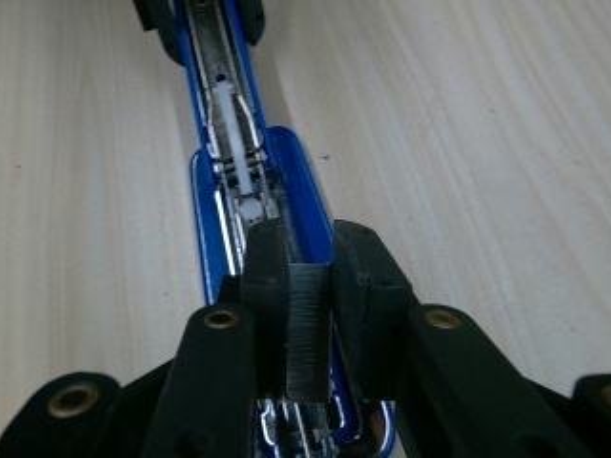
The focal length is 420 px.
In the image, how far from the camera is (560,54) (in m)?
0.189

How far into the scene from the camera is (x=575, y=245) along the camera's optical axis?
16.3 cm

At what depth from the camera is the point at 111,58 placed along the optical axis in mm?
207

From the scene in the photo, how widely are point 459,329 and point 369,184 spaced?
0.364 ft

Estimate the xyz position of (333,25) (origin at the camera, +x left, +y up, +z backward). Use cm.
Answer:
(-1.3, 9.9, -20.3)

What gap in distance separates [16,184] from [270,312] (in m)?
0.177

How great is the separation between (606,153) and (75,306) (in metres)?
0.225

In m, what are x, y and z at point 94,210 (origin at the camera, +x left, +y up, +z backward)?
(0.095, 0.008, -0.180)

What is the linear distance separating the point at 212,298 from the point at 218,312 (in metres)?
0.088

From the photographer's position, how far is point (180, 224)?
0.175 m

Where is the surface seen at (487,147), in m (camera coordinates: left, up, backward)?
(-0.075, 0.034, -0.177)

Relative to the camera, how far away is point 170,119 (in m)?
0.192

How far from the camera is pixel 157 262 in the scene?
171 millimetres

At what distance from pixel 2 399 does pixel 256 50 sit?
0.190m

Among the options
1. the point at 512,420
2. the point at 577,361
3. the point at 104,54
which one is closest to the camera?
the point at 512,420

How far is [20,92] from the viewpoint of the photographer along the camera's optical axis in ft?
0.671

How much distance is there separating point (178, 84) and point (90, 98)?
0.046 m

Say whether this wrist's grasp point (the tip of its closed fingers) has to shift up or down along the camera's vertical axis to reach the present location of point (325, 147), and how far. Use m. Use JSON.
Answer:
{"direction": "up", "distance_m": 0.042}

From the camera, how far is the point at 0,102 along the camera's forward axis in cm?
20.4

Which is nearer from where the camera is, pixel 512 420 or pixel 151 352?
pixel 512 420

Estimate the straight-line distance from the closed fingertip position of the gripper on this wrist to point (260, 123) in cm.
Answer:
6.4

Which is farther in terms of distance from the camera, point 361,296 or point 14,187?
point 14,187

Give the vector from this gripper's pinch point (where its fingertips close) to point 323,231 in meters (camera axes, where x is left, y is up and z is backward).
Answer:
(-0.007, 0.005, -0.049)

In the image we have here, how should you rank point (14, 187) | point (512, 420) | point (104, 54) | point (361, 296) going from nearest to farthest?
point (512, 420)
point (361, 296)
point (14, 187)
point (104, 54)

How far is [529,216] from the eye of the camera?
0.167m

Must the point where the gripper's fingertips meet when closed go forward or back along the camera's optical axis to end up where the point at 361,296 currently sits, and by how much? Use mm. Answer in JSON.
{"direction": "back", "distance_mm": 37}

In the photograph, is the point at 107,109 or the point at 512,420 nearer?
the point at 512,420
